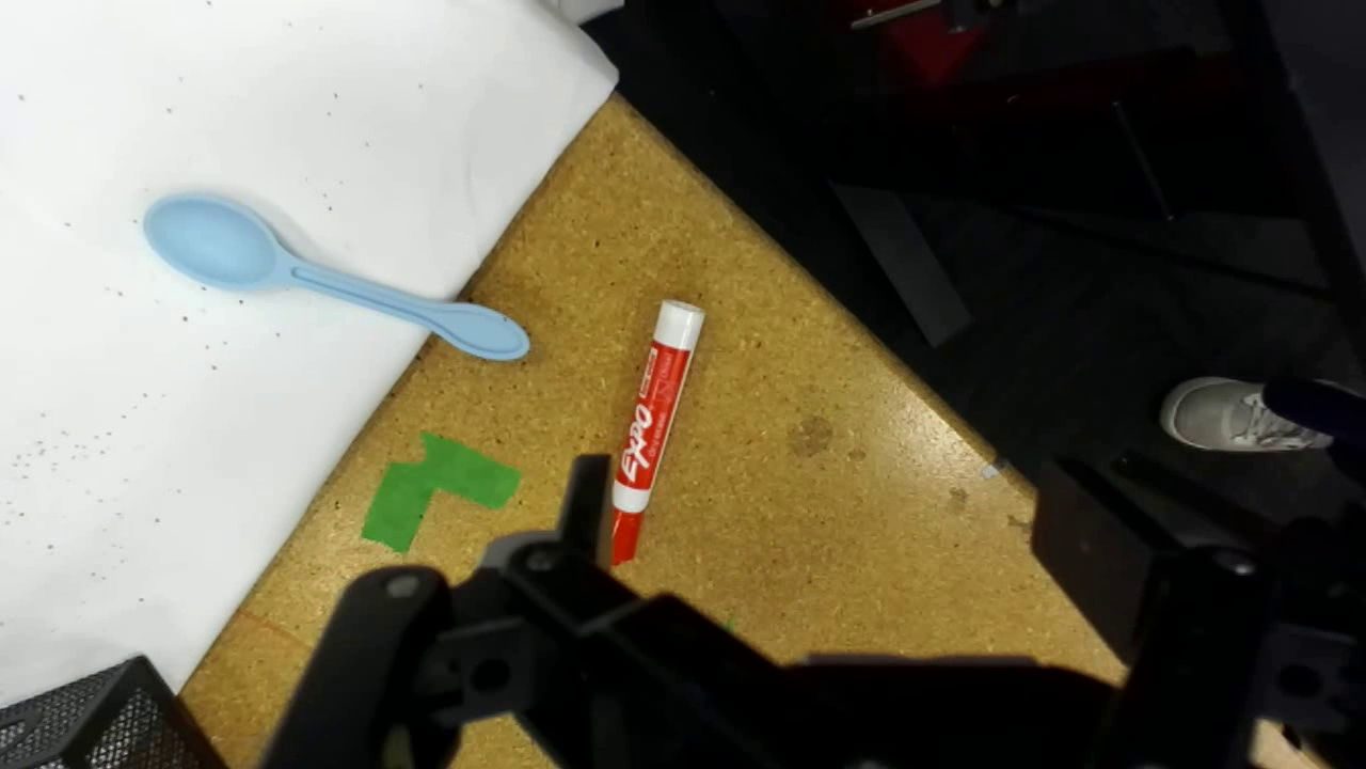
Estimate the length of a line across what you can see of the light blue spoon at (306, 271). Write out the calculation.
True size ~ 14.4 cm
Edge pixels: (144, 217), (529, 346)
Apparent size = sqrt((529 - 144)**2 + (346 - 217)**2) = 406 px
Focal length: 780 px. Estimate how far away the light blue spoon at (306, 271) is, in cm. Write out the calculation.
Distance = focal length * true size / apparent size = 780 * 14.4 / 406 = 27.7 cm
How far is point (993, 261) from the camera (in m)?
1.066
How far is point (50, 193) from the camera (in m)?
0.281
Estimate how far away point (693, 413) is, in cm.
33.5
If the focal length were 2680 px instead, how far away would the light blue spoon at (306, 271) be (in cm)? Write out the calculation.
Distance = focal length * true size / apparent size = 2680 * 14.4 / 406 = 95.1 cm
